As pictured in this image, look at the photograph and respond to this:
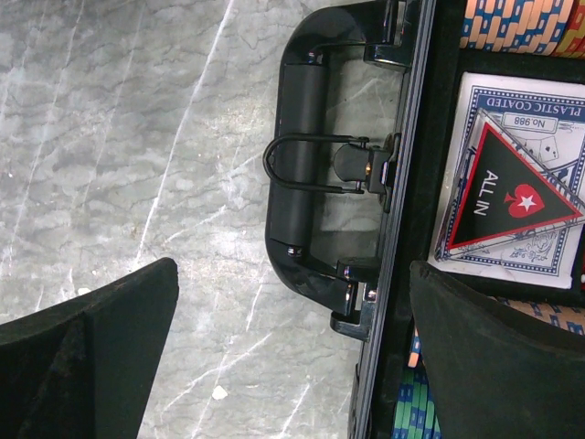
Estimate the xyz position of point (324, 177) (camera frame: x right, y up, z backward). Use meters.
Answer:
(0.017, 0.022, -0.206)

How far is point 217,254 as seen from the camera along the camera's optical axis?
23.4cm

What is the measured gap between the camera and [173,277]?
5.68 inches

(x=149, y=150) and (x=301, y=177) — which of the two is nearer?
(x=301, y=177)

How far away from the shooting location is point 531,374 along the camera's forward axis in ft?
0.214

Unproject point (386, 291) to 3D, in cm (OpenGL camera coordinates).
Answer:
(4.0, -3.1, -17.0)

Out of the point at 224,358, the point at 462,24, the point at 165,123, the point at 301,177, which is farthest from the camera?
the point at 224,358

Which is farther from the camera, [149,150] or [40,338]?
[149,150]

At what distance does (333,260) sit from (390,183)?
0.073 meters

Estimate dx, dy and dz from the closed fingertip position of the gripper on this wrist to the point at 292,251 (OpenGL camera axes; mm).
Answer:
(0, 2, -54)

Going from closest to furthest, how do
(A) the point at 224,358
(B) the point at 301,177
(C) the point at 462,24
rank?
1. (C) the point at 462,24
2. (B) the point at 301,177
3. (A) the point at 224,358

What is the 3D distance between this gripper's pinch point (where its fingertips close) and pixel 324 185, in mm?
57

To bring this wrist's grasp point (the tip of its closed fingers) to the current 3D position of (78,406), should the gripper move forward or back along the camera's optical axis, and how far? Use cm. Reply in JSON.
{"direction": "back", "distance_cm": 6.3}

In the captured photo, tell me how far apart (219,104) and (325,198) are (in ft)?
0.250

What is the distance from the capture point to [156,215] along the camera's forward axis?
0.234m

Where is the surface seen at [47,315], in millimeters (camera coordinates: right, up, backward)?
(-55, -22, -91)

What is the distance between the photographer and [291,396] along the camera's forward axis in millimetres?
247

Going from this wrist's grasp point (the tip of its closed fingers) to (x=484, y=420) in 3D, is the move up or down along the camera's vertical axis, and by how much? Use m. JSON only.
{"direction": "down", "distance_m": 0.025}

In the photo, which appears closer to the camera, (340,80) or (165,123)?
(340,80)

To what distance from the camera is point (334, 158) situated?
20.3 centimetres

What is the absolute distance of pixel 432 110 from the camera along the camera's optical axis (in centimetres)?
16.0

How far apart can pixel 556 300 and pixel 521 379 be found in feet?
0.478

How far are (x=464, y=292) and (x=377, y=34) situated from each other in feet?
0.360

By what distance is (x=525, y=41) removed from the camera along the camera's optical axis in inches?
6.10

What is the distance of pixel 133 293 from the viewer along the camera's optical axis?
112mm

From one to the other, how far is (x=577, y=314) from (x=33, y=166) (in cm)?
30.2

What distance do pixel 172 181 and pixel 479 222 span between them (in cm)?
16.3
